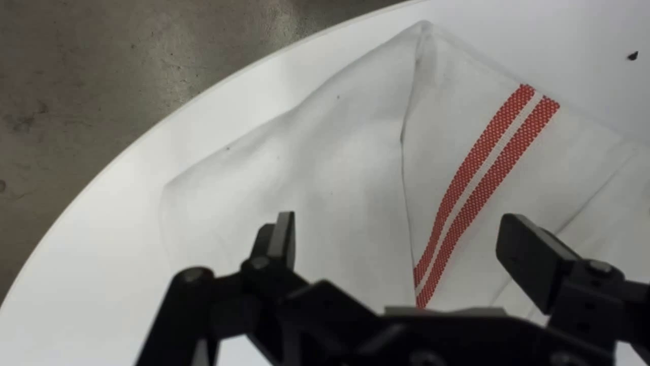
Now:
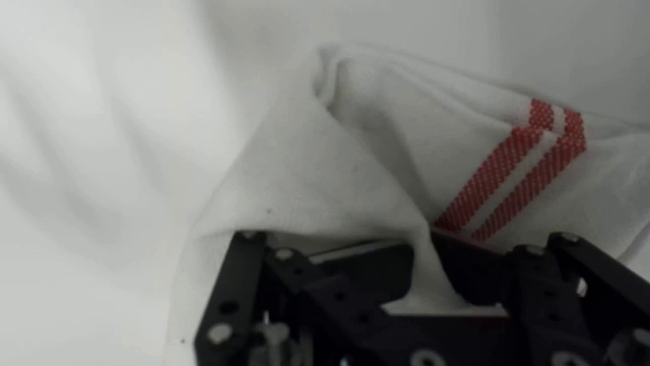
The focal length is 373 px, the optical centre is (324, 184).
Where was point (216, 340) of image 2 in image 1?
on the gripper
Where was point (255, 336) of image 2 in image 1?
on the gripper
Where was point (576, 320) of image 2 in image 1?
on the gripper
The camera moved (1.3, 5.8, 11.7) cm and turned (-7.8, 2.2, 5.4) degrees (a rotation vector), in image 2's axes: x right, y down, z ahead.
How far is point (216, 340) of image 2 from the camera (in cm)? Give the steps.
Same point in image 1: it moves with the camera, so can't triangulate
Depth ≈ 8.6 cm
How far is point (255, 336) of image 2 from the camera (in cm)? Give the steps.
Same point in image 1: it moves with the camera, so can't triangulate
Depth ≈ 9.3 cm
